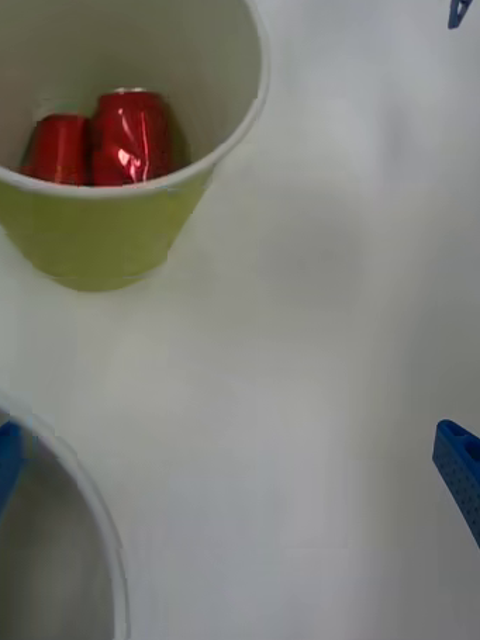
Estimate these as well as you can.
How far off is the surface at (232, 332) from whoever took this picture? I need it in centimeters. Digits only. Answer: 51.7
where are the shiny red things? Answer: inside the green bin
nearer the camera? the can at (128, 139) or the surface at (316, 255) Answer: can at (128, 139)
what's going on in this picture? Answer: a gripper's blue fingers are over a white surface with a green bin holding crushed red cans and part of another container nearby.
